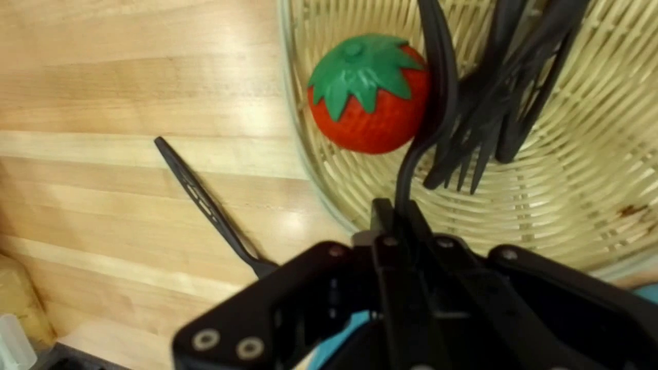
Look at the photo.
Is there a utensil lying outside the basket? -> Yes, on the table.
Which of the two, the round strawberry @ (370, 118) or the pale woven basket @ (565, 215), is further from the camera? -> The pale woven basket
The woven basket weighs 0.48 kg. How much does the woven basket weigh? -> The woven basket weighs 0.48 kg.
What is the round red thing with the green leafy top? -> A toy strawberry.
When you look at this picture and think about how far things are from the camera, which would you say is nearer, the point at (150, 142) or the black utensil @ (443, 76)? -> The black utensil @ (443, 76)
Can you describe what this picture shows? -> A black gripper reaches over a pale woven basket holding a red toy strawberry and black plastic utensils, with another black utensil lying on the wooden table.
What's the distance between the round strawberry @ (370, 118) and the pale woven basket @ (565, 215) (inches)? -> 4.5 inches
